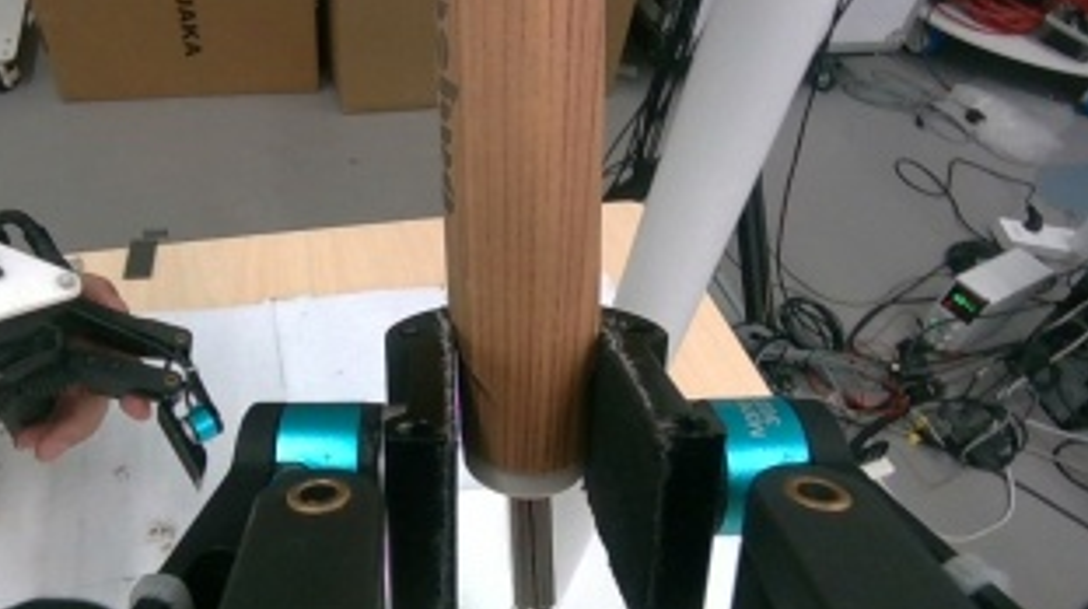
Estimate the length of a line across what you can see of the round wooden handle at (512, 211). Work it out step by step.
Actual size ≈ 1.8 cm
Edges: (446, 211), (599, 211)
Size in the image = 599 - 446 = 153 px
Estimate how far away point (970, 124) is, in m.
2.014
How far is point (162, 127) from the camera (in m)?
1.820
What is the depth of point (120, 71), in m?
1.824
